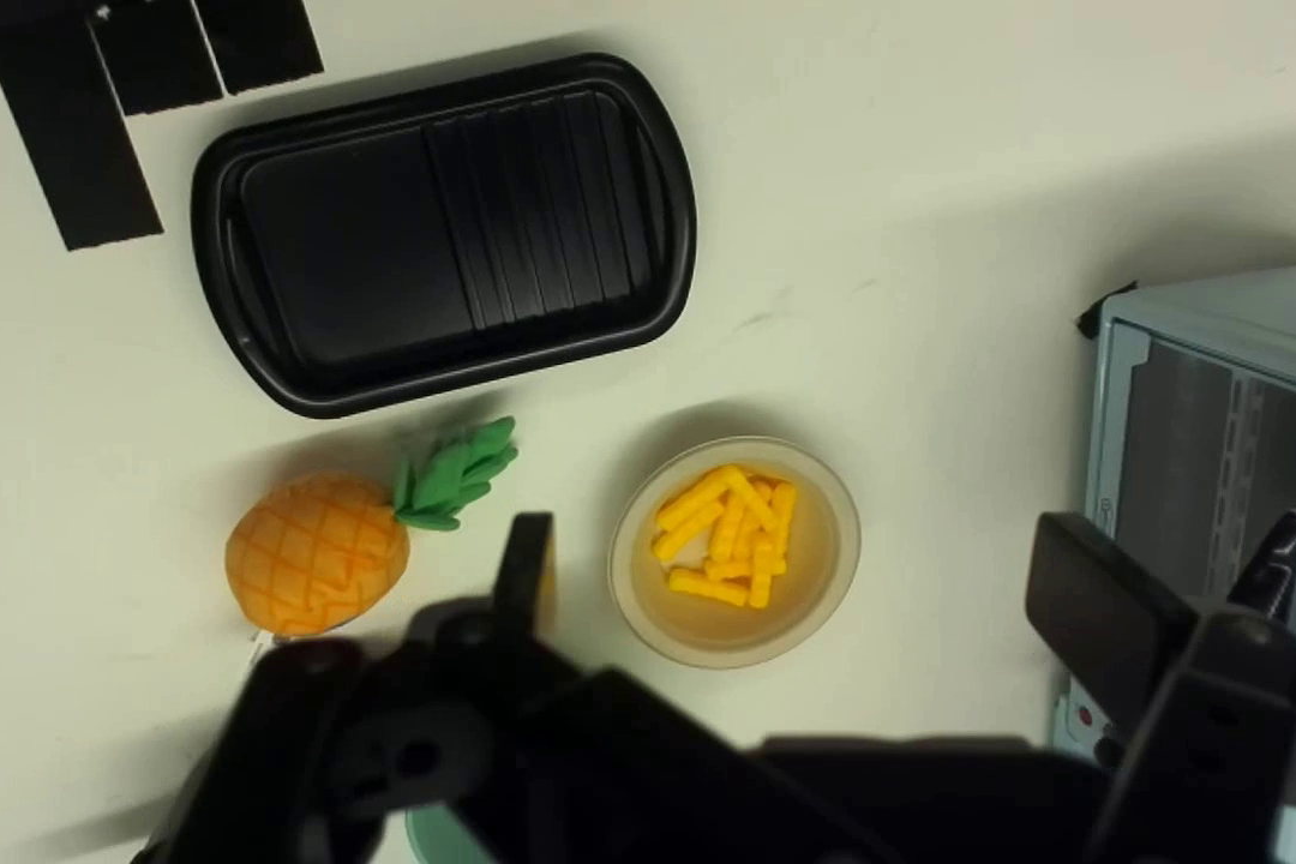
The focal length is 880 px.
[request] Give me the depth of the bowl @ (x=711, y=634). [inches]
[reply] About 22.8 inches from the camera.
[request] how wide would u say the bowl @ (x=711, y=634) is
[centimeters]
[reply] 16.1 centimeters or so.
